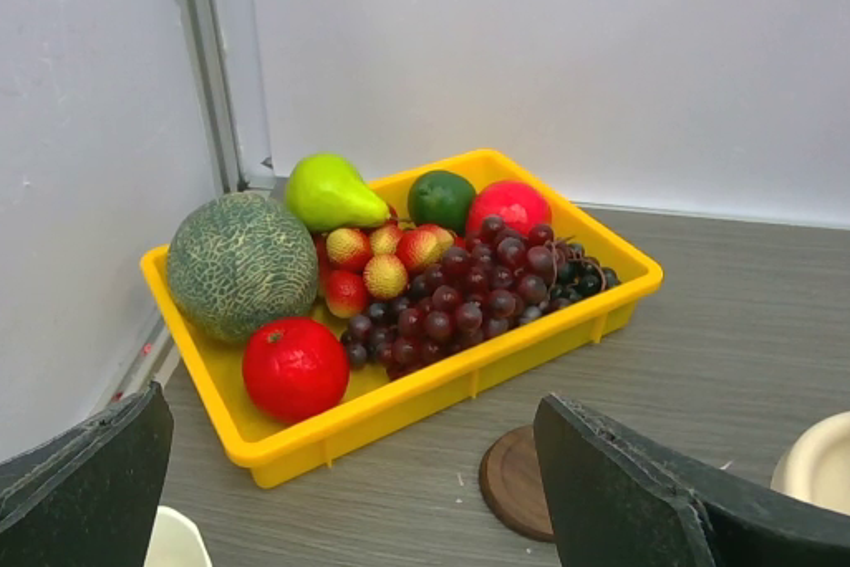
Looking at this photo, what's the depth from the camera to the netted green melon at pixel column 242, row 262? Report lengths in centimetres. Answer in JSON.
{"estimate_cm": 47.1}
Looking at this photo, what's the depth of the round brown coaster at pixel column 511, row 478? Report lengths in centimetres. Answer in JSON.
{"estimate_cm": 44.0}
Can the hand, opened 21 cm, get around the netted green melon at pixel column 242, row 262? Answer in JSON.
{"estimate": true}
